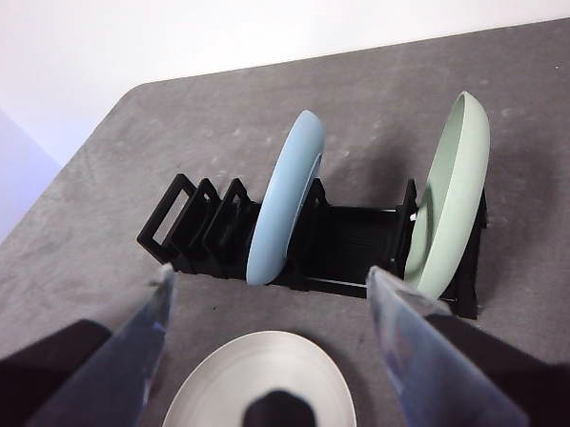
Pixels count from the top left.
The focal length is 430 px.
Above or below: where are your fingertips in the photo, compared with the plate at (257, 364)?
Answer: Above.
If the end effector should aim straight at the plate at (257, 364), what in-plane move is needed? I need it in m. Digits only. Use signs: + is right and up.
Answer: (-0.015, -0.256)
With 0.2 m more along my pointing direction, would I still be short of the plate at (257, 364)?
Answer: Yes.
